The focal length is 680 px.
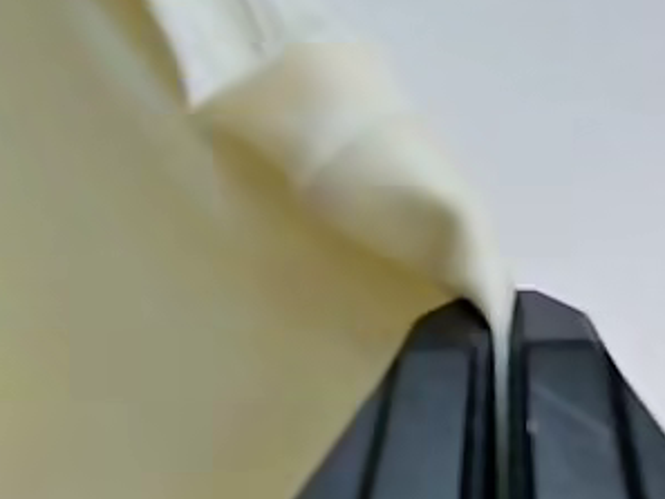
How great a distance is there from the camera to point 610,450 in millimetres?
60

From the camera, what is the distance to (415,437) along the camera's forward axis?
0.07 metres

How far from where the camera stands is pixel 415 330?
77 millimetres

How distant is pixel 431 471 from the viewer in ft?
0.21

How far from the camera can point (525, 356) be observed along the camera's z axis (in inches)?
2.71

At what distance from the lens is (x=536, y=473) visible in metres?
0.06
